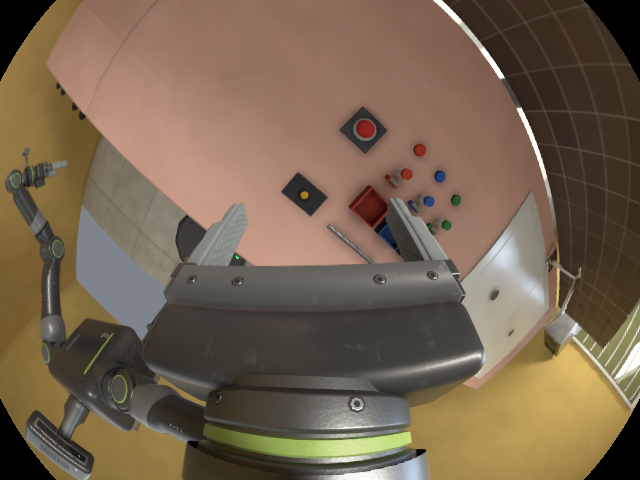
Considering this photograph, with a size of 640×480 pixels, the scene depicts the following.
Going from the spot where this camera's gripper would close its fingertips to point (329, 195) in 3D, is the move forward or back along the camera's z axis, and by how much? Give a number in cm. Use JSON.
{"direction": "forward", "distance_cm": 32.1}

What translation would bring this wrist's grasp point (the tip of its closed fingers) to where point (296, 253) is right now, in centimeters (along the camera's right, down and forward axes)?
(-5.5, 5.6, 36.9)

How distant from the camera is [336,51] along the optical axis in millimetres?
354

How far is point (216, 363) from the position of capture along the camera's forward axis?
4.6cm

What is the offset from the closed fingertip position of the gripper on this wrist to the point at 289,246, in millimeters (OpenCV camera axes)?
(-71, 38, 360)

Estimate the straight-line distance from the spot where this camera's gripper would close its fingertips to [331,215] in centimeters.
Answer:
34.2

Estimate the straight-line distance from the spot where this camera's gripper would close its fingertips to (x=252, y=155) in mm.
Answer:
350

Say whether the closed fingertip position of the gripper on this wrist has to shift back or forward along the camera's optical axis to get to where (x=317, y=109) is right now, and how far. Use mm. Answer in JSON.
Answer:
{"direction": "forward", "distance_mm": 246}

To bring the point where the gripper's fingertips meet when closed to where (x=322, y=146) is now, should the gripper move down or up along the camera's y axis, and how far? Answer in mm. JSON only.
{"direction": "up", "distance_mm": 182}

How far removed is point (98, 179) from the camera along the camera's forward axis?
3.800 ft

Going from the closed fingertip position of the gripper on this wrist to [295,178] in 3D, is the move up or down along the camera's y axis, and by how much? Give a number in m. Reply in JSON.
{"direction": "up", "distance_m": 0.112}

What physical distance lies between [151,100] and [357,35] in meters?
0.531

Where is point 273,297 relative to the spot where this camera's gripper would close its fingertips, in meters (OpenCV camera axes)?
(-0.012, 0.041, -0.095)

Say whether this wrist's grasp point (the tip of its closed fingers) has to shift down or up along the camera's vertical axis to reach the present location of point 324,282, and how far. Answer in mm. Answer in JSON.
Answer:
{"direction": "down", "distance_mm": 37}

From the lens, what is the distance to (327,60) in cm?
36.3

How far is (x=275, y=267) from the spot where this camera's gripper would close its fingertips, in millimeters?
91

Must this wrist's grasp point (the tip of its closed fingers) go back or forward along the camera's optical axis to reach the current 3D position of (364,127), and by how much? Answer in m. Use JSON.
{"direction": "forward", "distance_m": 0.242}

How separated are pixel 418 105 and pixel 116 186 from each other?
2.150 meters

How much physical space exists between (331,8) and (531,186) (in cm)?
86.7

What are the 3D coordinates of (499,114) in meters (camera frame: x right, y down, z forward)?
(0.549, -0.384, 0.413)
